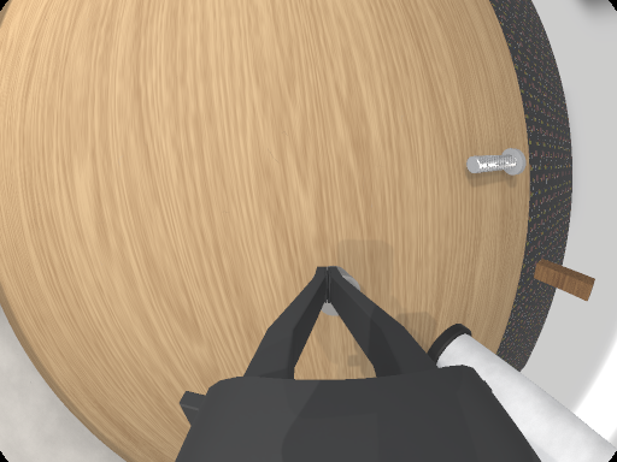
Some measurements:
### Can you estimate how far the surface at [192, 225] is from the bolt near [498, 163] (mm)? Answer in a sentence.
Measured point to point, the bolt near [498, 163] and the surface at [192, 225] are 332 mm apart.

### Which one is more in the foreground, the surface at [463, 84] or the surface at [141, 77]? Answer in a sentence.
From the camera's viewpoint, the closer of the surface at [463, 84] and the surface at [141, 77] is the surface at [141, 77].

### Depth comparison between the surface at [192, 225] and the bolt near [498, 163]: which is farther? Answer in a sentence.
Between the bolt near [498, 163] and the surface at [192, 225], the one that lies farther from the camera is the bolt near [498, 163].

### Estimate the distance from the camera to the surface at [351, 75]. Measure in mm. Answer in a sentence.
Judging by eye, the surface at [351, 75] is 176 mm from the camera.

